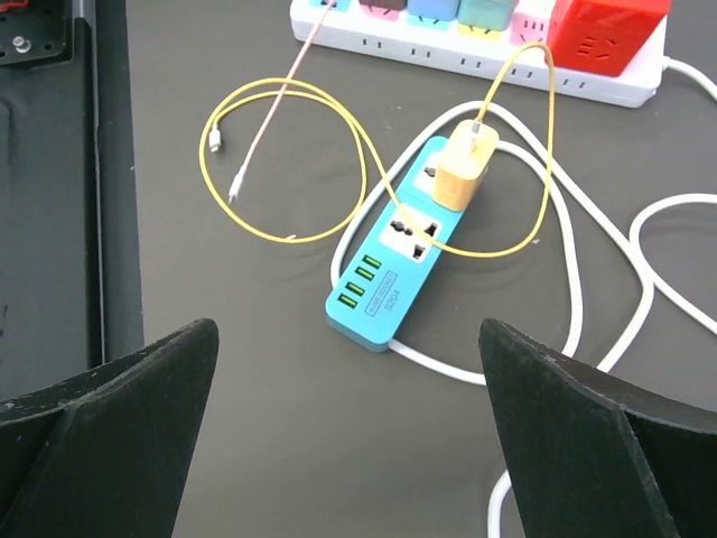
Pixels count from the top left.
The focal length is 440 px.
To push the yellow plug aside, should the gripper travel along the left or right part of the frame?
right

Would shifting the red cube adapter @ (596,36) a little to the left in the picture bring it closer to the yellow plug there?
yes

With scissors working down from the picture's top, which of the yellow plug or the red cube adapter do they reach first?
the red cube adapter

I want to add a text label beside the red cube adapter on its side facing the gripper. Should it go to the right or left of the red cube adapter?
left

